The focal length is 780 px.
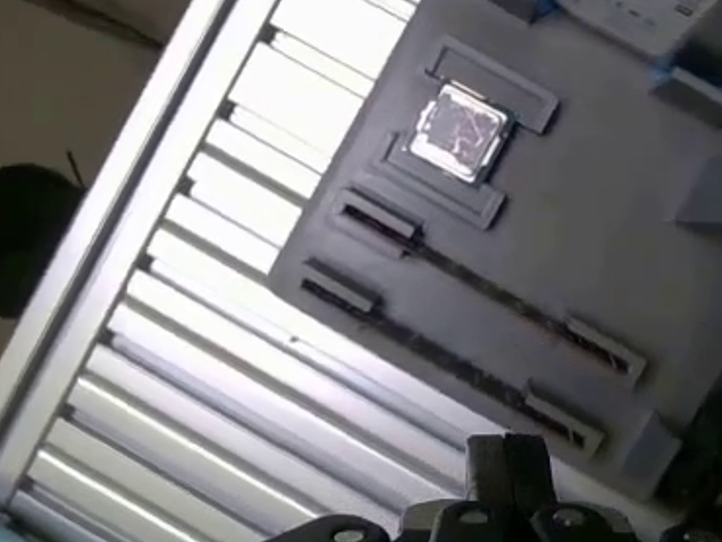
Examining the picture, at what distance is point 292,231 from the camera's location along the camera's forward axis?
34.9cm

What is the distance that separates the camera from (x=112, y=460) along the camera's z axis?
378 millimetres

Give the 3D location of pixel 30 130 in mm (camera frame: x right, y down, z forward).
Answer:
(-520, -224, 1266)

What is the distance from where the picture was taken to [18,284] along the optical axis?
1.271 meters

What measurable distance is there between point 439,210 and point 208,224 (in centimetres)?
10.7

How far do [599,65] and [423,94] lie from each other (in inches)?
3.06

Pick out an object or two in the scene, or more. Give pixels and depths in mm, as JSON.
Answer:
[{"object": "grey tray", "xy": [636, 198], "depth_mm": 325}]

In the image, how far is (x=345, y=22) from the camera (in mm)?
347

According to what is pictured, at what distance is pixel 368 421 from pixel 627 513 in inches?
4.84

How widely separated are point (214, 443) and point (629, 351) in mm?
192

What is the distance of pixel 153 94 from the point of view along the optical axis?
0.362 meters

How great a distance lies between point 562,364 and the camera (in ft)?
1.100

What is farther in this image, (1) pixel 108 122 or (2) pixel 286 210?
(1) pixel 108 122

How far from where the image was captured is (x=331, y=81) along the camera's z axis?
0.350m

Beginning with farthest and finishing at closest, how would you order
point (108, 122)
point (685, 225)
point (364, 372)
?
point (108, 122) → point (364, 372) → point (685, 225)

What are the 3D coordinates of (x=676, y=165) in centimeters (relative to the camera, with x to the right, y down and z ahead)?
(13.7, -4.6, 32.1)

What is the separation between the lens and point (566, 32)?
0.324m

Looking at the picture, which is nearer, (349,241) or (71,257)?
(349,241)
